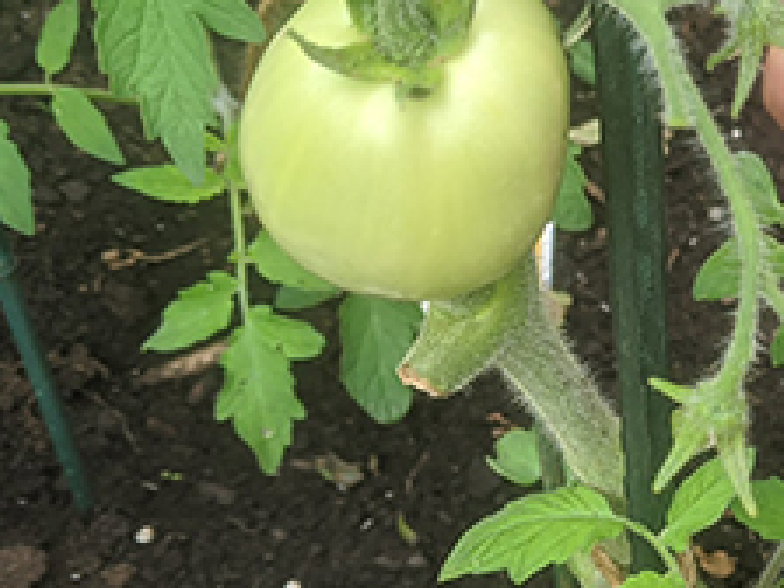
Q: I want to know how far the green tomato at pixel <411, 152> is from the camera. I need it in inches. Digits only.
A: 18.9
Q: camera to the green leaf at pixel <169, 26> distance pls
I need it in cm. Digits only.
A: 61.6
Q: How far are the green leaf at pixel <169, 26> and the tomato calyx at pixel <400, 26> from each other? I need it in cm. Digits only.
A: 16.7
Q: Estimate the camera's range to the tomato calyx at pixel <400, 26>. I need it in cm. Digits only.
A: 46.9
